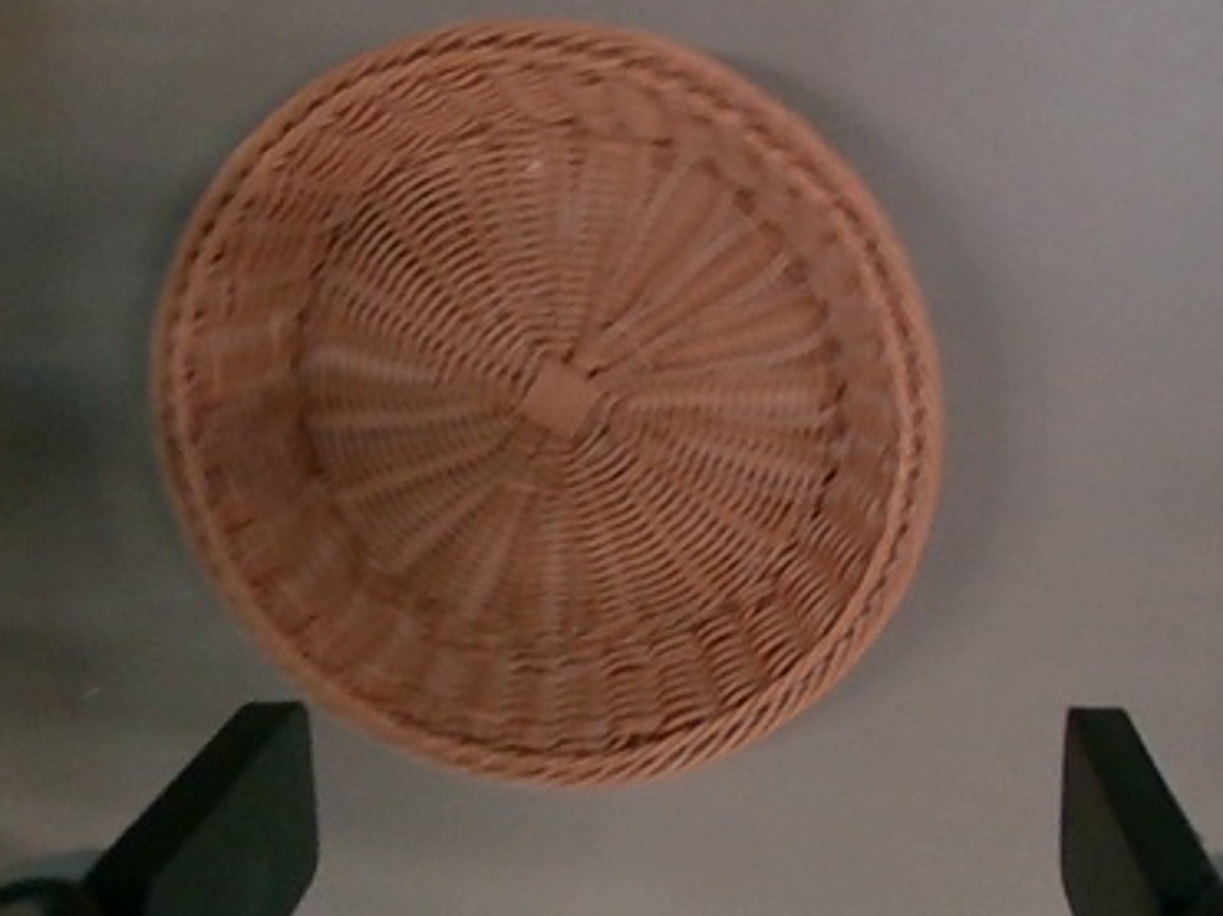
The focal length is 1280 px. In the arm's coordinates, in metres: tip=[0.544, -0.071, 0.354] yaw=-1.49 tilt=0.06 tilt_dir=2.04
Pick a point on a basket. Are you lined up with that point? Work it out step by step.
Basket: at (548, 397)
Spot straight below the gripper: (802, 288)
Error right in the picture ≈ -0.101 m
Error up in the picture ≈ -0.045 m
Picture right, in the arm's axes = (cos(yaw), sin(yaw)) = (cos(-1.49), sin(-1.49)) = (0.081, -0.997)
Picture up, in the arm's axes = (-sin(yaw), cos(yaw)) = (0.997, 0.081)
Move = error right × picture right + error up × picture up = -0.101 × (0.081, -0.997) + (-0.045) × (0.997, 0.081) = (-0.053, 0.097) m
Target = tip + move = (0.544, -0.071) + (-0.053, 0.097) = (0.491, 0.026) m
Distance to move = √((-0.053)² + 0.097²) = 0.111 m
Lined up (within 0.02 m)? 0.111 ≥ 0.02, so no
